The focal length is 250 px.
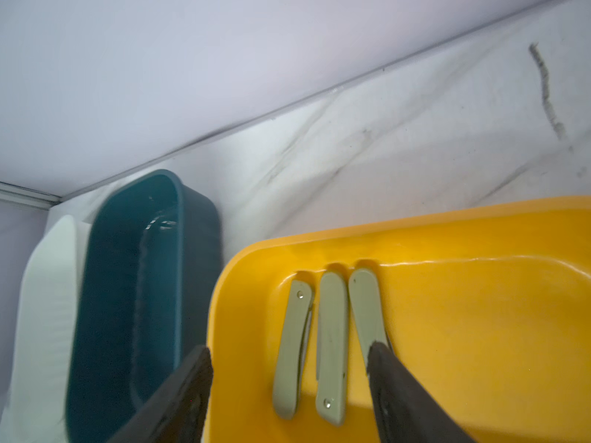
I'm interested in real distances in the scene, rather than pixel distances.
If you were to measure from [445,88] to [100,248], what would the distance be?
393mm

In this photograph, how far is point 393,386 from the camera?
0.075 m

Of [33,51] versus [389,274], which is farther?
[33,51]

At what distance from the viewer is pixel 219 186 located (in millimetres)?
309

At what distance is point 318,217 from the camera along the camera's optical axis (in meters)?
0.236

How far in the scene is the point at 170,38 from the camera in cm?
22.6

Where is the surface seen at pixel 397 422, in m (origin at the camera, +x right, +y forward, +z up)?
(0.030, 0.075, -0.055)

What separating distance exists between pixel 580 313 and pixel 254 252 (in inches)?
7.63

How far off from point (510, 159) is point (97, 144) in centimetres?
50.9

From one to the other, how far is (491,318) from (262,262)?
0.156 meters

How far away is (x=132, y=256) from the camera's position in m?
0.323

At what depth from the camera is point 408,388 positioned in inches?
2.79

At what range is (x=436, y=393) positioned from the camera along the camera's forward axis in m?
0.166

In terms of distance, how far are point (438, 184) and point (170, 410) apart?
20.5 cm

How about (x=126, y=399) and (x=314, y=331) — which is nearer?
(x=314, y=331)

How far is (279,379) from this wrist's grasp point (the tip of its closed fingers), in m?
0.131

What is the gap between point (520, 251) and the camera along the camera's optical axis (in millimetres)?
159

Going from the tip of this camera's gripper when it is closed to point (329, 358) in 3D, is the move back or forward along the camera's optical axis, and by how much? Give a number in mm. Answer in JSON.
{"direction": "forward", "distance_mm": 97}

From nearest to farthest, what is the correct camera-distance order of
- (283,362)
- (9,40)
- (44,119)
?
(283,362) < (9,40) < (44,119)

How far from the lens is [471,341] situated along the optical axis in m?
0.164

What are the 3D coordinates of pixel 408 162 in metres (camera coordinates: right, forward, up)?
(0.092, 0.208, 0.045)

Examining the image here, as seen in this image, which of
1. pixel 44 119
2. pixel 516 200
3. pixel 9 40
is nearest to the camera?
pixel 516 200

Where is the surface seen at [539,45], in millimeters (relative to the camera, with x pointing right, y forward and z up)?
(174, 182, 117)

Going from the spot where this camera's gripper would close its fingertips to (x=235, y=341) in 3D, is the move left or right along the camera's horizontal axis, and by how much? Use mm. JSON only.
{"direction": "left", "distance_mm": 44}

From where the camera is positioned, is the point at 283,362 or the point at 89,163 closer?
the point at 283,362

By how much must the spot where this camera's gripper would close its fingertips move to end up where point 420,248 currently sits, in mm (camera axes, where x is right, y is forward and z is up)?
(86, 73, 33)

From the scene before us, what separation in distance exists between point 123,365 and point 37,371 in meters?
0.166
